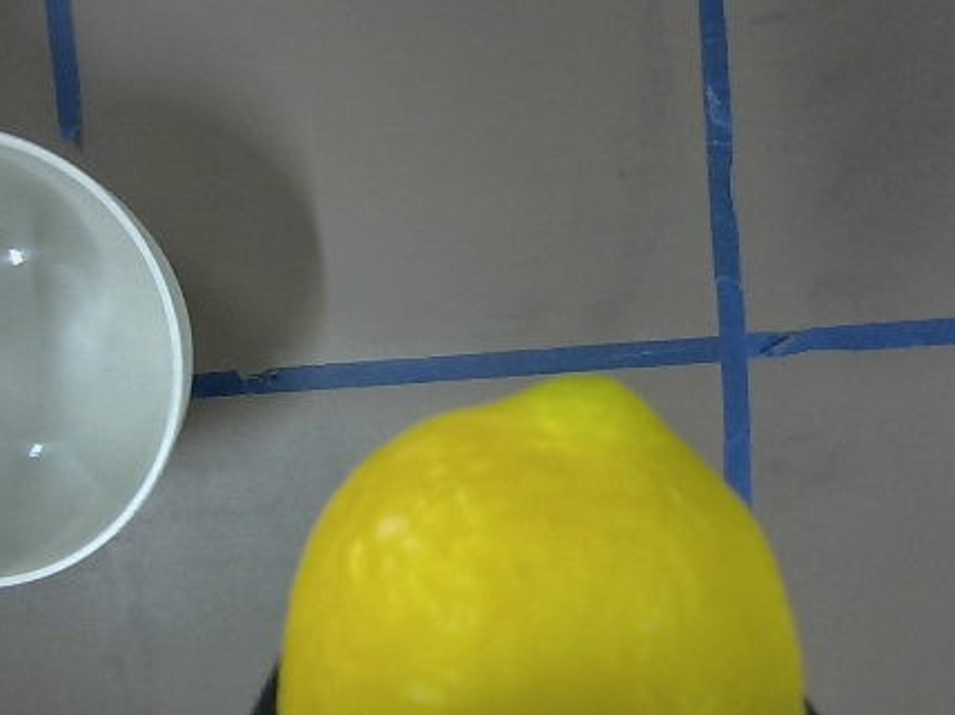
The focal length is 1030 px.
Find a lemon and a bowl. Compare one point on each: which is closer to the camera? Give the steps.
Lemon: pixel (542, 658), depth ≈ 11.0 cm
Bowl: pixel (7, 301), depth ≈ 40.6 cm
Compare the depths: 11.0 < 40.6
Closer to the camera: lemon
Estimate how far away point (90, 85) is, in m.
0.393
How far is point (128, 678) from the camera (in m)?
0.423
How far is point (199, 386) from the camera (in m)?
0.406
